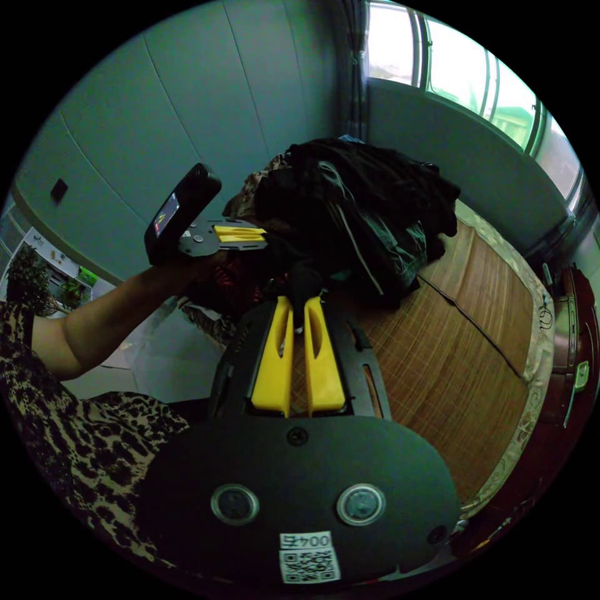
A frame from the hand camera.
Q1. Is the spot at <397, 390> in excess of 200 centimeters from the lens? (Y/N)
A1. N.

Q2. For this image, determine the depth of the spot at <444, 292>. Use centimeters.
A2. 82 centimeters.

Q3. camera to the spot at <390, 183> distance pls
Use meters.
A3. 0.65 meters.

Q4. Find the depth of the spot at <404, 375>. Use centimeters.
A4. 72 centimeters.

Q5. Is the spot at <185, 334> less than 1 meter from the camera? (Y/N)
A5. N.

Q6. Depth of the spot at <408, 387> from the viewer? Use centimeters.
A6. 69 centimeters.

